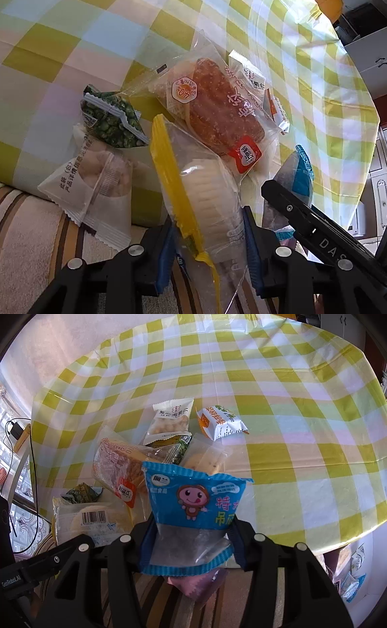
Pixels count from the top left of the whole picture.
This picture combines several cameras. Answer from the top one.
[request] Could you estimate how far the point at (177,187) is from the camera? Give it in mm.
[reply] About 88 millimetres from the camera.
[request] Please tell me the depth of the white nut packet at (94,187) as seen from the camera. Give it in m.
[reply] That's 0.101 metres.
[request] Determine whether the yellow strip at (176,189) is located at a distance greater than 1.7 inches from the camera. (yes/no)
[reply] Yes
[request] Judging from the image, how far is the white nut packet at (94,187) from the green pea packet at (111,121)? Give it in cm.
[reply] About 4.1 centimetres, straight-line.
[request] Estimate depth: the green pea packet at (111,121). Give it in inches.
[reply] Somewhere near 4.6 inches.
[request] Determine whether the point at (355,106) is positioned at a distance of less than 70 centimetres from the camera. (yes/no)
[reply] Yes
